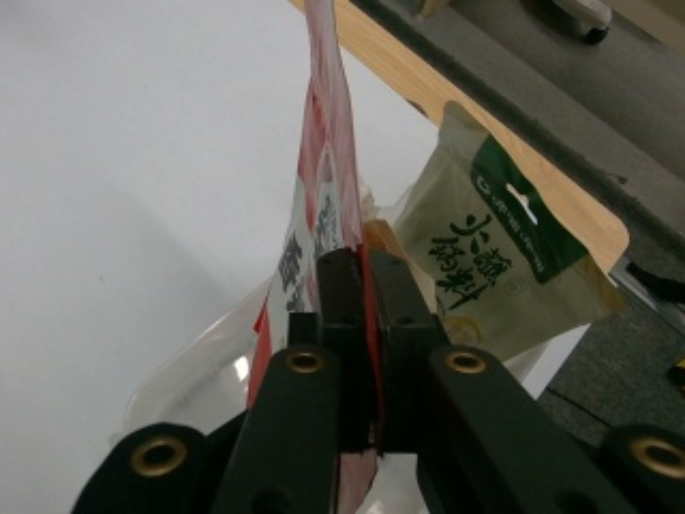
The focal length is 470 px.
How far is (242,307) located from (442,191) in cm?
15.8

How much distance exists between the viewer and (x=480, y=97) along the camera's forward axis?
1415 mm

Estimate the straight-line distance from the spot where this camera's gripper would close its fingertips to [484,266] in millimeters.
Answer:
186

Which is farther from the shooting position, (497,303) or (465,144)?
(497,303)

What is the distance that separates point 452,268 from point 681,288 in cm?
114.7

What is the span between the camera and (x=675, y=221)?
4.412 feet

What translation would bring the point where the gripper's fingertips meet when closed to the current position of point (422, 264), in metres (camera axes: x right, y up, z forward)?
(0.049, 0.004, 0.191)

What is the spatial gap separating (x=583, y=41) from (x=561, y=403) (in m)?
1.282

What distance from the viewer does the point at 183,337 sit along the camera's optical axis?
1.030 ft

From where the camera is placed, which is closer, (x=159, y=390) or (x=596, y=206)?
(x=159, y=390)

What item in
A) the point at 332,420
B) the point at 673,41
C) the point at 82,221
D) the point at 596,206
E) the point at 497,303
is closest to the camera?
the point at 332,420

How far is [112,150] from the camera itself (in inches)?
14.49

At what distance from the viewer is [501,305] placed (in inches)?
10.99

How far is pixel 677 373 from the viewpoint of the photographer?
1125mm

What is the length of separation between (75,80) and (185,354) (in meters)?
0.269

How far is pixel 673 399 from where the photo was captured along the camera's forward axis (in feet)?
3.605

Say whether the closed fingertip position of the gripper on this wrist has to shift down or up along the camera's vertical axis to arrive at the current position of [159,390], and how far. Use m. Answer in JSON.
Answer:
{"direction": "down", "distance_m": 0.078}

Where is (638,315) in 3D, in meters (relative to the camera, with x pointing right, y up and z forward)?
(0.731, -0.146, 1.185)

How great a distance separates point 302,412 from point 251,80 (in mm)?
428

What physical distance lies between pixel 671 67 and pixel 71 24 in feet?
6.365

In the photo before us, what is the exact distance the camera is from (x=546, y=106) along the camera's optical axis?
145.7 cm

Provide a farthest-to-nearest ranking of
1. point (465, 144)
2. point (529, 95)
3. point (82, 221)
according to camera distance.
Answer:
point (529, 95), point (82, 221), point (465, 144)

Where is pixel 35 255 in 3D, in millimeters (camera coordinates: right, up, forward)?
(-218, 1, 315)

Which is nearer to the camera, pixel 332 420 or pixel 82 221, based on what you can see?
pixel 332 420

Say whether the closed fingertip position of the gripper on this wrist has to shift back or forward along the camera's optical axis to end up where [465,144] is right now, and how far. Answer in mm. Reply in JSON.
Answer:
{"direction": "forward", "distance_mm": 137}

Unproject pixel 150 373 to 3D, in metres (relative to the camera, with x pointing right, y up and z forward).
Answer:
(-0.126, -0.077, 0.298)

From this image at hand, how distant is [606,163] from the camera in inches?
55.01
